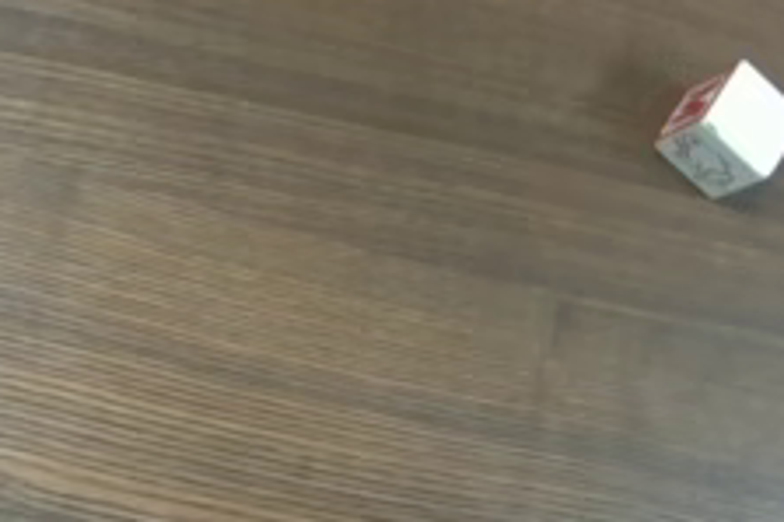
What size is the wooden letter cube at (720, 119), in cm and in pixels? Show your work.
Actual span: about 3.7 cm
Endpoints: (692, 91), (771, 171)
Span in the image = sqrt((771 - 692)^2 + (171 - 91)^2) = 112 px
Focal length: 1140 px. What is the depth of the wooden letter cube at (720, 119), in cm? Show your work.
Distance from the camera = focal length * actual span / span in the image = 1140 * 3.7 / 112 = 37.7 cm
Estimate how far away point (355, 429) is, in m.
0.355
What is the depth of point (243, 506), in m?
0.342
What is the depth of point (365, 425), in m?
0.356
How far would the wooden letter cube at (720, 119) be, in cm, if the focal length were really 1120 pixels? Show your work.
Distance from the camera = focal length * actual span / span in the image = 1120 * 3.7 / 112 = 37.0 cm
